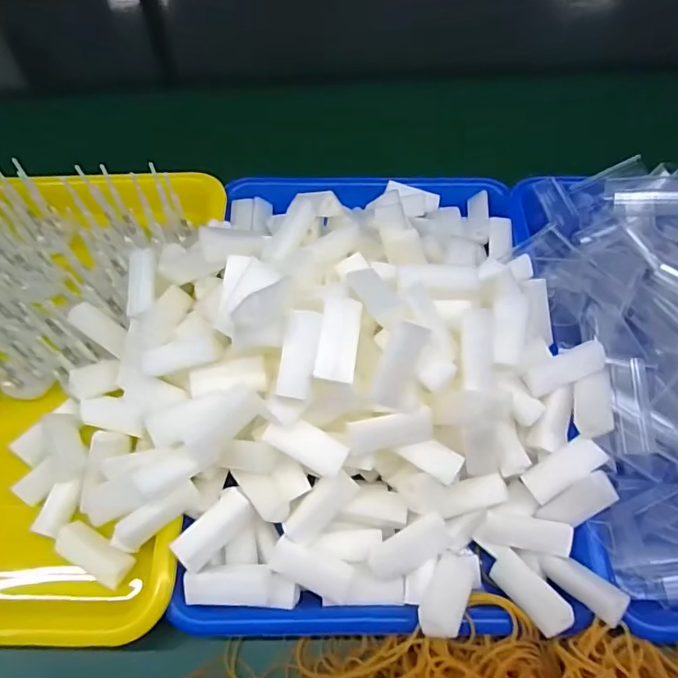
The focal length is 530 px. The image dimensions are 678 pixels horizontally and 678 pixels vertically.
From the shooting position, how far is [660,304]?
1.103ft

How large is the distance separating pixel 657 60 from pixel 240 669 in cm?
180.5

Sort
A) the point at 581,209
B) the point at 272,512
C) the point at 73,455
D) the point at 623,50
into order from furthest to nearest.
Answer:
the point at 623,50 → the point at 581,209 → the point at 73,455 → the point at 272,512

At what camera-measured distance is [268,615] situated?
0.958ft

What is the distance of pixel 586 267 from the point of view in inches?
14.80

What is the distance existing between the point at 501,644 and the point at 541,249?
26.2 cm

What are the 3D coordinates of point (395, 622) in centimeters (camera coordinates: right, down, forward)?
(3.1, 15.5, 28.9)

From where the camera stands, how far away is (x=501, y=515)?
0.32 metres

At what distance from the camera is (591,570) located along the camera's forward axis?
29.2cm

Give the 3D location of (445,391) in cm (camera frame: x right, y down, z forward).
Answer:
(5.6, 2.8, 27.7)

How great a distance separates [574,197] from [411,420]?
251 millimetres

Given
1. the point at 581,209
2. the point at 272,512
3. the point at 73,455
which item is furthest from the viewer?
the point at 581,209

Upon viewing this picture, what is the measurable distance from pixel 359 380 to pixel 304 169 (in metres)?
0.49

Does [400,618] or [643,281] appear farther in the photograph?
[643,281]

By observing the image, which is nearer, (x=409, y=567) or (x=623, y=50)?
(x=409, y=567)

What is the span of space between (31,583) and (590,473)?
1.095 feet

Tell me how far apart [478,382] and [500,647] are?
0.14 meters

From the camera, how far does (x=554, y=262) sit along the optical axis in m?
0.39

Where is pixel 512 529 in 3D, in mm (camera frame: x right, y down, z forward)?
(103, 113, 315)

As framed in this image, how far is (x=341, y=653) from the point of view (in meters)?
0.29

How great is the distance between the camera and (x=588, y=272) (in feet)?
1.23

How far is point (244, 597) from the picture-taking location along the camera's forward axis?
286mm
